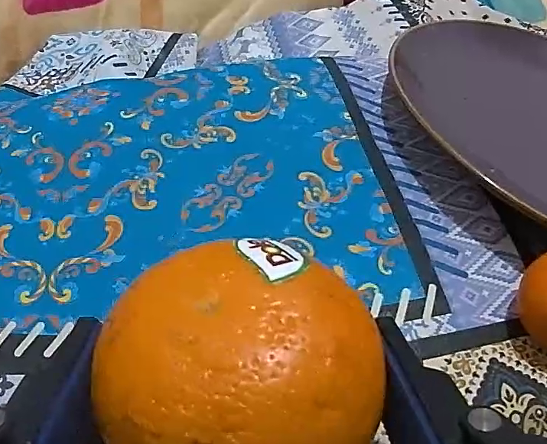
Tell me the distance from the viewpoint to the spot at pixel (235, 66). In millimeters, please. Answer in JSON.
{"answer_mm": 228}
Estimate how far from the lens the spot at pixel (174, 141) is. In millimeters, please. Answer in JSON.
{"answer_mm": 192}
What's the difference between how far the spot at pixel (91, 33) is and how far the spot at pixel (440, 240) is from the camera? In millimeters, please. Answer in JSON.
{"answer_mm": 166}
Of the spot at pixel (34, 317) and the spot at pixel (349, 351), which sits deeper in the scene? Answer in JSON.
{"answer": "spot at pixel (34, 317)"}
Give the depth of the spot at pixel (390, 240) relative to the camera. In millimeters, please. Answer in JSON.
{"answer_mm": 166}
